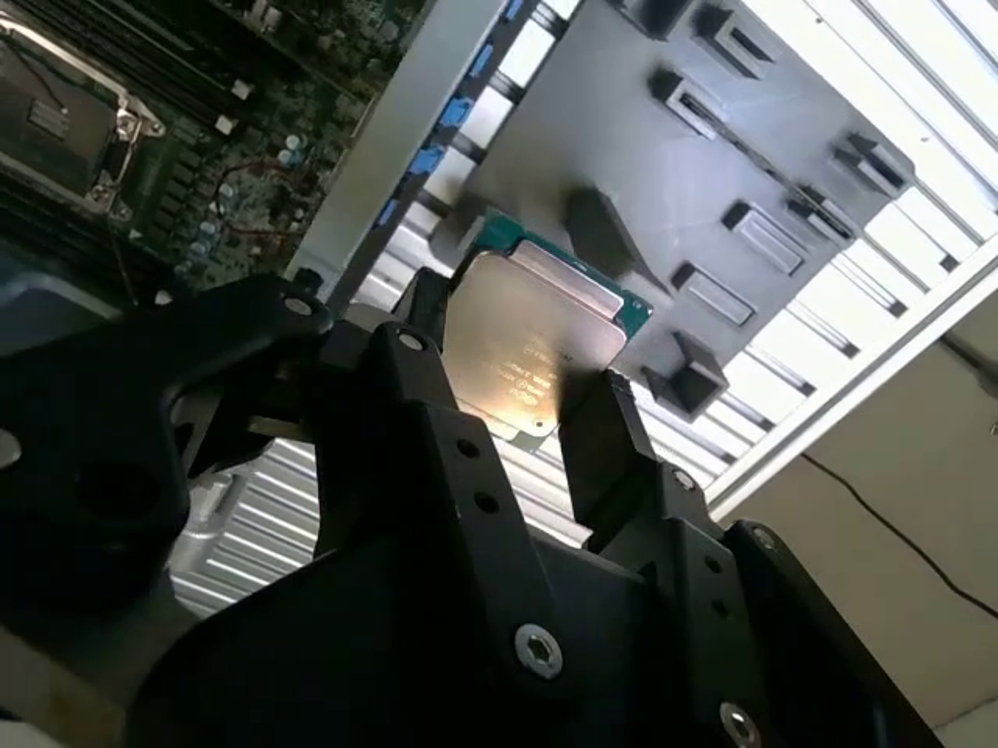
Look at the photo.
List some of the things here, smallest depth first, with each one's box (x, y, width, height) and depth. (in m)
green circuit board: [0, 0, 429, 290]; 0.320 m
gray plastic tray: [468, 0, 443, 376]; 0.362 m

